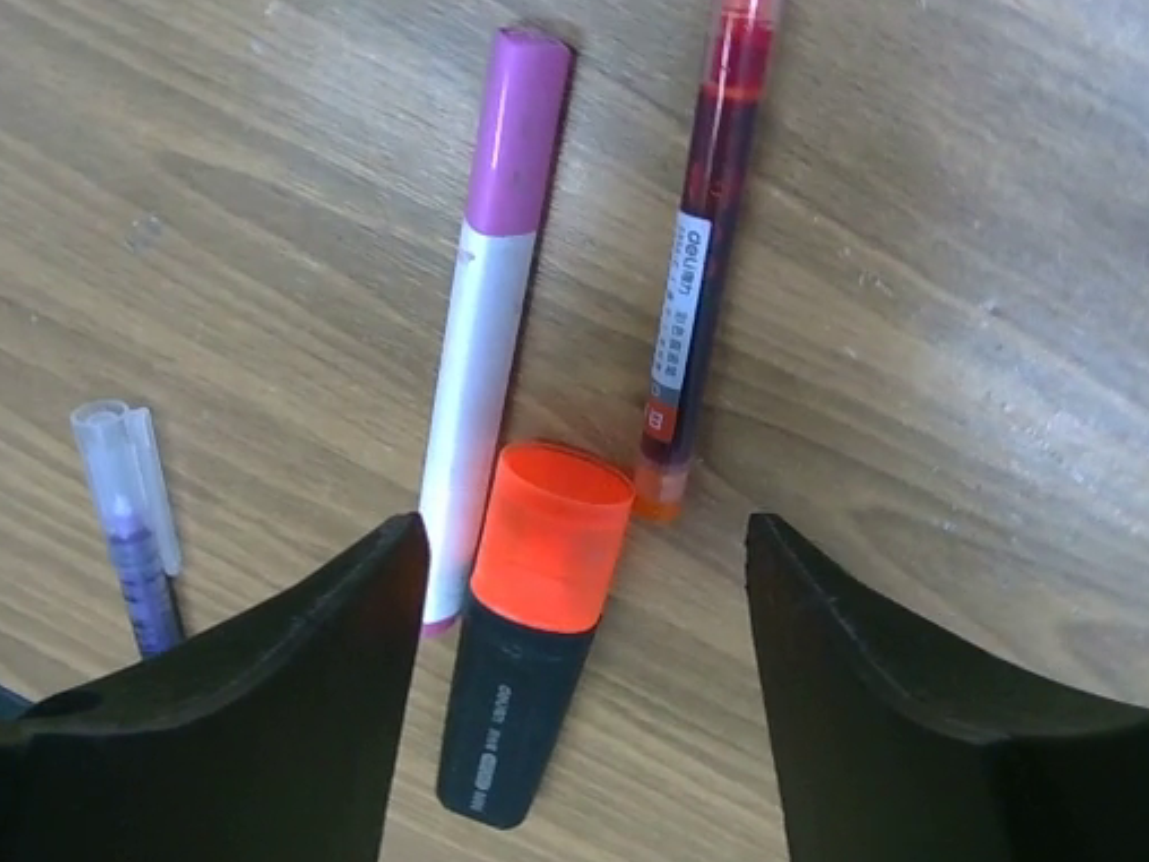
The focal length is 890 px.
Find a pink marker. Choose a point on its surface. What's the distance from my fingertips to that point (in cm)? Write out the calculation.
Where the fingertips would meet: pixel (582, 538), depth ≈ 14.9 cm
Pink marker: pixel (530, 66), depth ≈ 13.2 cm
Forward = object depth - fingertip depth = 13.2 - 14.9 = -1.7 cm
Right of the fingertips ≈ -0.7 cm
Down from the fingertips ≈ -7.3 cm
Distance = √(forward² + right² + down²) = √((-1.7)² + (-0.7)² + (-7.3)²) = 7.5 cm
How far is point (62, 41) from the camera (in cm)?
15.7
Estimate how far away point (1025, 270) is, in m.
0.138
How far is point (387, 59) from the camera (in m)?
0.146
